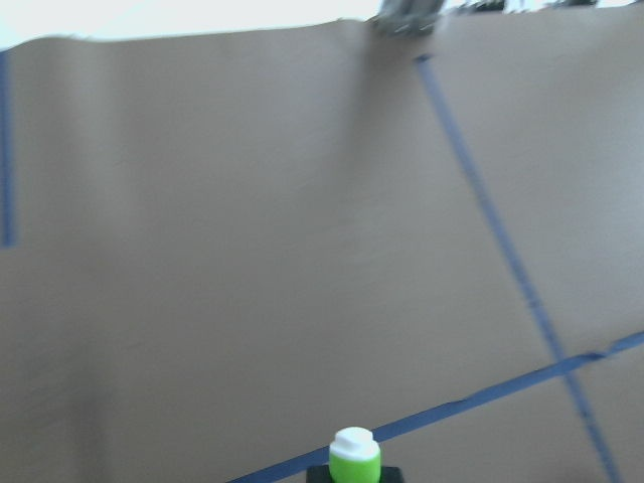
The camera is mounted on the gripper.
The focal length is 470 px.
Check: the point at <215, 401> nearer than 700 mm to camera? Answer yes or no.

yes

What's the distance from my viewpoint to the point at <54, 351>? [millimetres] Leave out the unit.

373

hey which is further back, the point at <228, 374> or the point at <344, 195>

point at <344, 195>

